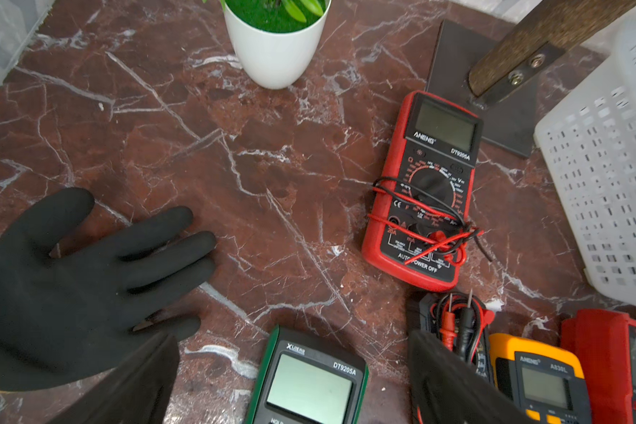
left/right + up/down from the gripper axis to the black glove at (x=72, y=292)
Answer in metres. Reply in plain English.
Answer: The in-plane displacement from the gripper axis to the black glove at (x=72, y=292) amounts to 0.164 metres to the left and 0.046 metres down.
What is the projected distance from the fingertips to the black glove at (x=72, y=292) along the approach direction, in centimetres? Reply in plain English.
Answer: Along the tool axis, the black glove at (x=72, y=292) sits beyond the tool tip by 7.2 centimetres.
